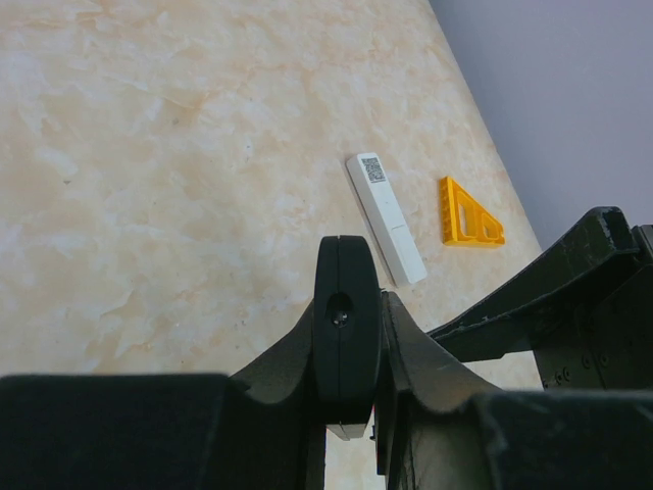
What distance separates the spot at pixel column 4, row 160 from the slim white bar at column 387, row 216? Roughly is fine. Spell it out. Thirteen inches
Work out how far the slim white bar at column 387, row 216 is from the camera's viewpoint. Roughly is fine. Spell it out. Eighteen inches
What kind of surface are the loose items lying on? They are lying on a cream and tan surface with a marbled, stone-like pattern.
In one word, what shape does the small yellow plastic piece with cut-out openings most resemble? Triangle
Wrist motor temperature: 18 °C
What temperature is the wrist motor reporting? The wrist motor is reporting 18 °C.
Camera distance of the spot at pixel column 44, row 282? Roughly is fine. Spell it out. Eleven inches
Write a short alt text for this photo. Black robot gripper above two small objects
